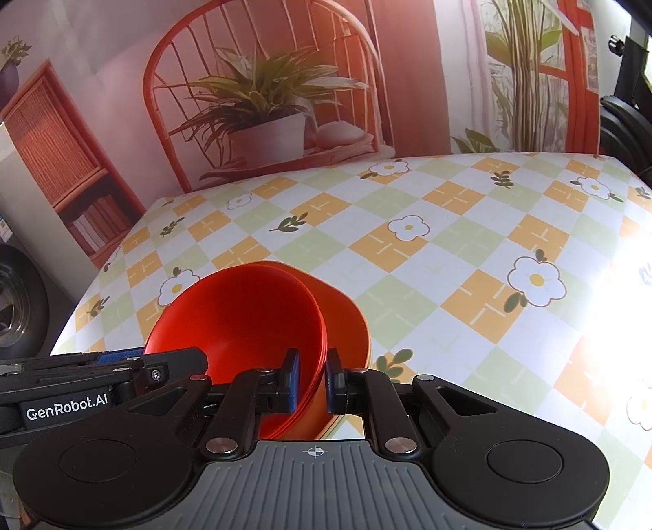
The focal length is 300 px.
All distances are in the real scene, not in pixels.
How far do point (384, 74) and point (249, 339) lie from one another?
18.65 inches

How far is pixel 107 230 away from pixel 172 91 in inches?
14.67

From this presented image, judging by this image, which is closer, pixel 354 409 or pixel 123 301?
pixel 354 409

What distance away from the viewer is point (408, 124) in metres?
0.48

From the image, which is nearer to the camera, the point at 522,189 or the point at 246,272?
the point at 246,272

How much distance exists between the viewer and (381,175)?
1.255ft

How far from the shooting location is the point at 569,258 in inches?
8.30

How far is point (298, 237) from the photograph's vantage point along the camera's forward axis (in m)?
0.33

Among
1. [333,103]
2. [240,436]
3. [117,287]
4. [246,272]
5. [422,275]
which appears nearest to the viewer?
[240,436]

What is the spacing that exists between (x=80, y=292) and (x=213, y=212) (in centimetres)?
117.5

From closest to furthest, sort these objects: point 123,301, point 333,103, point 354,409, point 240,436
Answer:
1. point 240,436
2. point 354,409
3. point 123,301
4. point 333,103

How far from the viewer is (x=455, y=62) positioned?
375 mm

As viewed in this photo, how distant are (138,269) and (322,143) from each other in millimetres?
377

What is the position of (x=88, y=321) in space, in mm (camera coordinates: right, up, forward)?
(-307, -50, 336)

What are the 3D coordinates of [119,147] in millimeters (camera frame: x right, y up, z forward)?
(-377, 269, 468)

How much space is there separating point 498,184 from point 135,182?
0.65 metres

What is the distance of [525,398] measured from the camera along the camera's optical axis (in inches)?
6.09

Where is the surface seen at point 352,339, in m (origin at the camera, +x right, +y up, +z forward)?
(0.020, -0.027, 0.149)

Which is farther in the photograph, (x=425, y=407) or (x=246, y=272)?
(x=246, y=272)

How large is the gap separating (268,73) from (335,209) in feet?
0.92

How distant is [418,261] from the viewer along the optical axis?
26.2 centimetres

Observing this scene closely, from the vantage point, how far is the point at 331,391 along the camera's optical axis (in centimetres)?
9.8

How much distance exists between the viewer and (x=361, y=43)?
0.37 m
